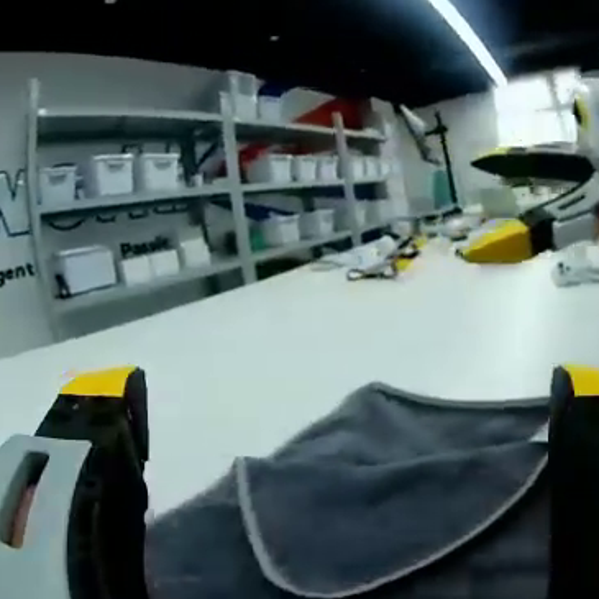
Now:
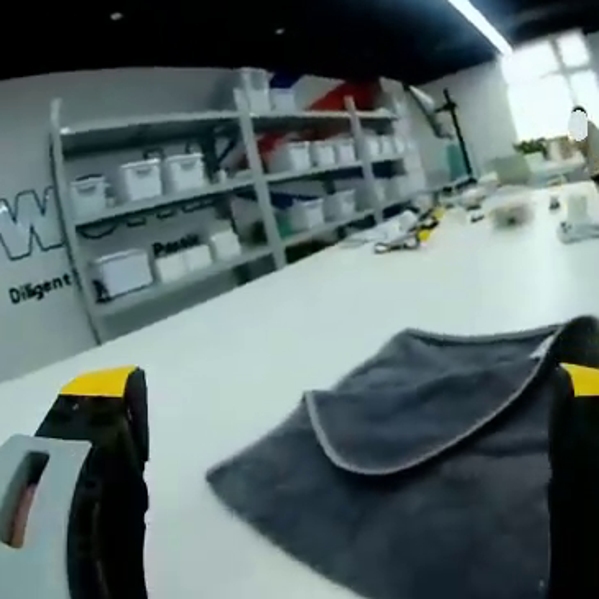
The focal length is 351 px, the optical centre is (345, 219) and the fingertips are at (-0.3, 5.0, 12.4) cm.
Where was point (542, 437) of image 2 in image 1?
[542, 552]
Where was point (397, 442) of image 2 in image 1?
[354, 550]
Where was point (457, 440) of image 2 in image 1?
[434, 558]
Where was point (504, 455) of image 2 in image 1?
[497, 575]
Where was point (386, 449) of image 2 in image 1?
[338, 560]
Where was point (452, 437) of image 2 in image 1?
[428, 553]
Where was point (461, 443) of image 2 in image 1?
[440, 562]
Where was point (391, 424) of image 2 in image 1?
[347, 521]
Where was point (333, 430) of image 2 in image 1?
[268, 524]
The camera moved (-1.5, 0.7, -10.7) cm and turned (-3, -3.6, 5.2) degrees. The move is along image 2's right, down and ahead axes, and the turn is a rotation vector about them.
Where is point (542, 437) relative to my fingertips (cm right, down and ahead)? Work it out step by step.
Match in image 1: (542, 552)
Lens distortion: too large to triangulate
Depth by eye ≈ 21.9 cm
Right of the camera ≈ 16.7 cm
Down from the camera ≈ 18.5 cm
Offset = (right, down, depth) - fingertips = (16.7, 18.5, 21.9) - (-0.3, 5.0, 12.4) = (17.0, 13.5, 9.5) cm
Between the fingers? no
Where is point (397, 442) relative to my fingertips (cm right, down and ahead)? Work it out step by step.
Match in image 1: (354, 550)
Lens distortion: too large to triangulate
Depth by eye ≈ 26.7 cm
Right of the camera ≈ 4.8 cm
Down from the camera ≈ 20.0 cm
Offset = (right, down, depth) - fingertips = (4.8, 20.0, 26.7) - (-0.3, 5.0, 12.4) = (5.1, 15.0, 14.3) cm
Between the fingers? no
